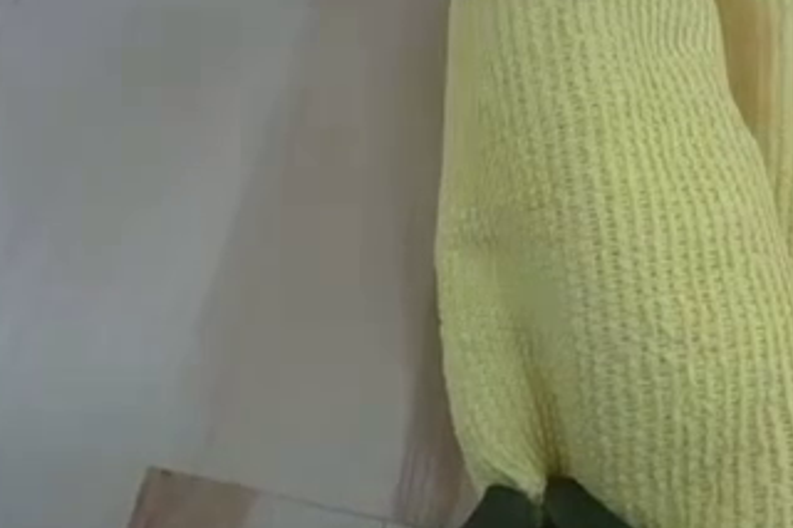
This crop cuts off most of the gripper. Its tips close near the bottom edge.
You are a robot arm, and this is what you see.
in-plane offset from the gripper's centerline to the yellow towel @ x=690, y=353 (centimeters; positive means left and down): [-1.8, -2.5]
camera depth of the yellow towel @ x=690, y=353 (centimeters): 9.4
